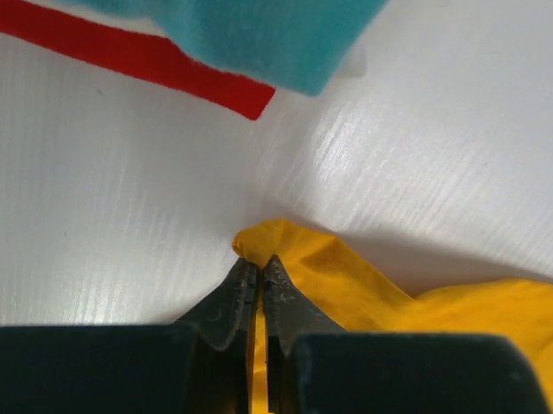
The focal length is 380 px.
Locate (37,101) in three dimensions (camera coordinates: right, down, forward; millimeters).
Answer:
(-80, -35, 125)

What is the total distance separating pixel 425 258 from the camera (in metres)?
0.163

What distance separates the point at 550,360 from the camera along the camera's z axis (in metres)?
0.187

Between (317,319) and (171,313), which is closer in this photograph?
(317,319)

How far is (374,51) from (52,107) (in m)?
0.107

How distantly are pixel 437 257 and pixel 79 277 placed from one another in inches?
5.97

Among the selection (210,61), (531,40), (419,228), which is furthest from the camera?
(419,228)

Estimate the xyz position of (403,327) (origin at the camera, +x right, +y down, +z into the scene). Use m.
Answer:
(0.057, 0.054, 0.172)

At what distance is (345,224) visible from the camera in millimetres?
153

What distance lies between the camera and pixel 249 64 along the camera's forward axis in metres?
0.067

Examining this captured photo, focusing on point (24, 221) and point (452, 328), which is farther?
point (452, 328)

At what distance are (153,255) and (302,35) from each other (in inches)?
4.61

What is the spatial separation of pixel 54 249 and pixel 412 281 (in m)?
0.151

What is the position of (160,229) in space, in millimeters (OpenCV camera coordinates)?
(-46, 9, 150)

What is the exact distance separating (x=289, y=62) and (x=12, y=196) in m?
0.126

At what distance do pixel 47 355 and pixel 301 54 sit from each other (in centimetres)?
5.8

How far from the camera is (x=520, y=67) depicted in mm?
129

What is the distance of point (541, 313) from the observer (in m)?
0.174

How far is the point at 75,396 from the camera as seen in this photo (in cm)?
3.0

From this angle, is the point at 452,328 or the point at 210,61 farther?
the point at 452,328

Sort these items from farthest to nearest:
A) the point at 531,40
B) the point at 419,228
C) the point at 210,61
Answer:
the point at 419,228, the point at 531,40, the point at 210,61

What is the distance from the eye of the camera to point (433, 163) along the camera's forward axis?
14.3 cm

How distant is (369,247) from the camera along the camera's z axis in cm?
15.9
